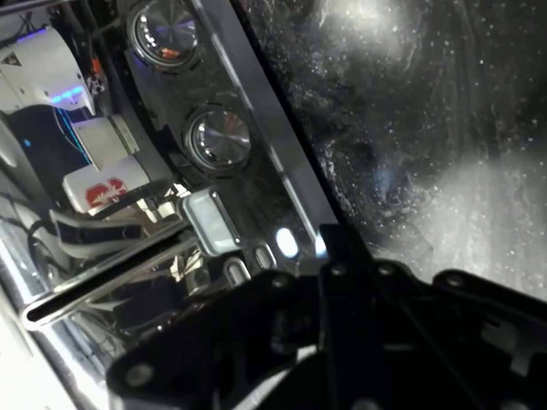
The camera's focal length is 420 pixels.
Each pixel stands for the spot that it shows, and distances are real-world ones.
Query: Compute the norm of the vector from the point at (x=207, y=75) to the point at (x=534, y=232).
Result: around 6.6in
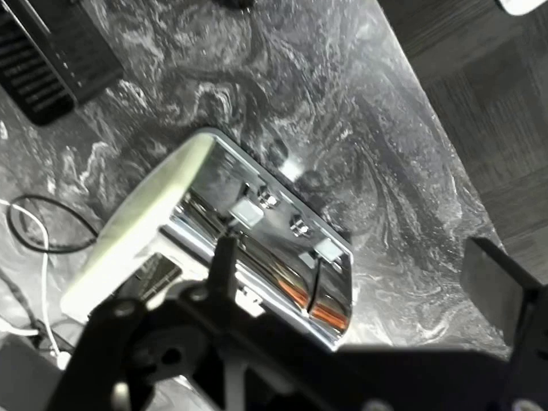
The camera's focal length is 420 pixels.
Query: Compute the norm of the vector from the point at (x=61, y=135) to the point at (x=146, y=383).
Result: around 19.0in
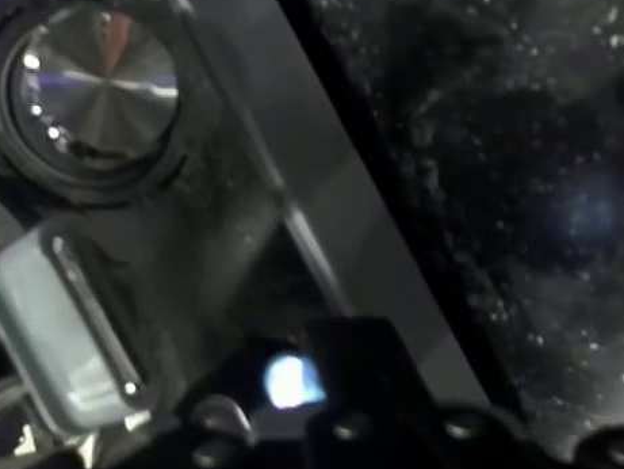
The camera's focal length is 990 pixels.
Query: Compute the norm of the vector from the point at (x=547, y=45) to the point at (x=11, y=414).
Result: around 4.1in
